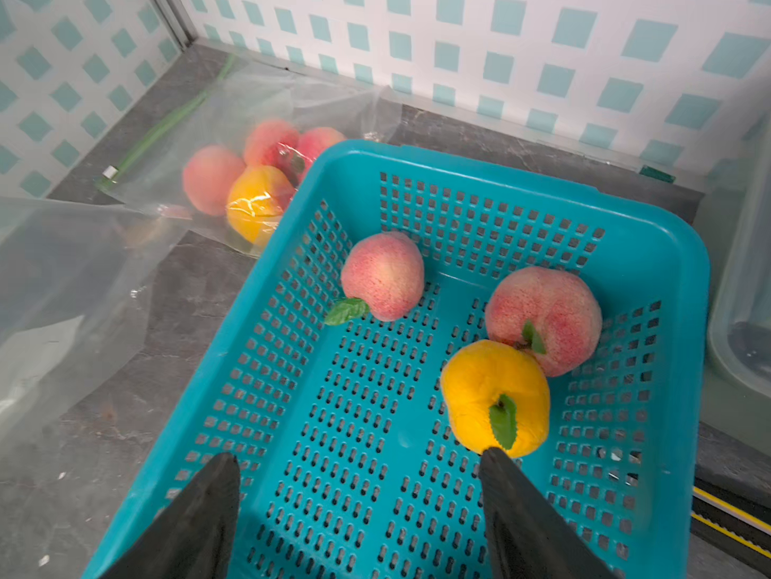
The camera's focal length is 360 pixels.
1. What is the projected distance from the fingertips to the pink peach at pixel (274, 137) along the approach direction? No need to be exact. Don't use digits.
Three hundred forty millimetres.
2. How far off are the gripper fingertips from the teal basket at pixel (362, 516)? No need to be exact. Don't use digits.
Two hundred fifteen millimetres.
3. does the pink-red peach at pixel (383, 268) fall within 300 millimetres of gripper tips
True or false?
True.
4. Please state the horizontal and vertical adjustment that aligns the gripper's axis with the pink peach at pixel (274, 137). No need to be exact. Don't use digits.
Ninety-one millimetres to the left, then forty-four millimetres up.
